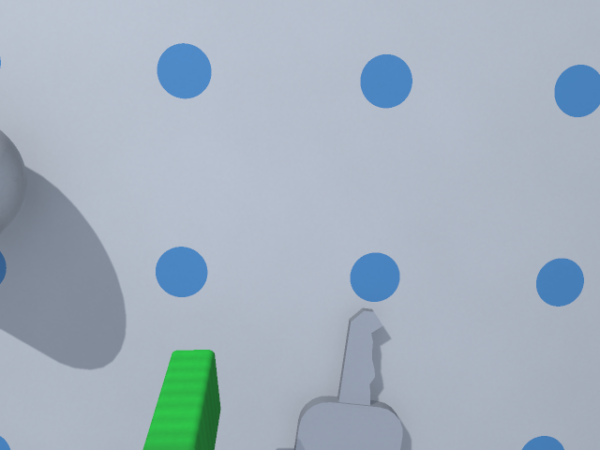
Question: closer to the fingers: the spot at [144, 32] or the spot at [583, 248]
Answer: the spot at [583, 248]

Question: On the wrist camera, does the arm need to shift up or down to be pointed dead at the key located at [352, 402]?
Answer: down

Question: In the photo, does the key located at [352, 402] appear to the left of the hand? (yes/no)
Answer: yes

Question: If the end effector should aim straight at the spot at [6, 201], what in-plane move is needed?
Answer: left 3.5 inches and up 1.3 inches

